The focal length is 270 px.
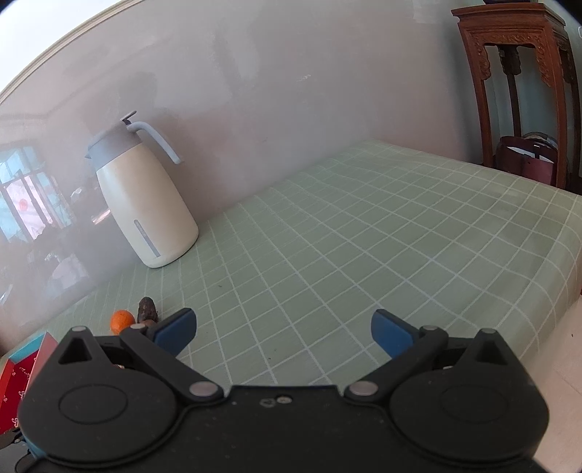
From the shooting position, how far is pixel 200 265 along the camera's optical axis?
0.408 meters

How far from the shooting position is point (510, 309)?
153 millimetres

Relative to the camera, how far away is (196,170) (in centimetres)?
52.9

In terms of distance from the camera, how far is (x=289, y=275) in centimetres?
31.2

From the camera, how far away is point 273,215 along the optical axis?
0.456 metres

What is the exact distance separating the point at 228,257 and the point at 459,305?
0.313 meters

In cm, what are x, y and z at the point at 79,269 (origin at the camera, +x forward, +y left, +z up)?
(50.9, 49.2, -5.2)

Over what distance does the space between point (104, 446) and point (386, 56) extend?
0.815 m

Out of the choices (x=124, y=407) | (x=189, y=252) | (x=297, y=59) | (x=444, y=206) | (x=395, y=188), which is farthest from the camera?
(x=297, y=59)

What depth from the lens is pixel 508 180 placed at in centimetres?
27.7

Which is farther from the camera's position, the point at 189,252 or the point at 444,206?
the point at 189,252

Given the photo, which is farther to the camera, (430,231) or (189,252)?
(189,252)

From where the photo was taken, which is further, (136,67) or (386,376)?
(136,67)

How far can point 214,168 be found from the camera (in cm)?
54.1

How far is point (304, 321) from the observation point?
0.246 metres

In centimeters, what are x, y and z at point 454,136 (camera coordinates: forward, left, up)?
(73.0, -57.2, 37.4)

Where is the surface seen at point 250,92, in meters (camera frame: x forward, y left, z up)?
(0.500, 0.074, 0.325)

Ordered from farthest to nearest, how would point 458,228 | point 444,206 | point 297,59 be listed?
point 297,59 → point 444,206 → point 458,228

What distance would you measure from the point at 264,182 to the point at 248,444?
580mm

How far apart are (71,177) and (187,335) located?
0.555 meters

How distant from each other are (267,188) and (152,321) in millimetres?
373

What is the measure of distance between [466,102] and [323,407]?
3.486 ft

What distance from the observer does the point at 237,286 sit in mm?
331
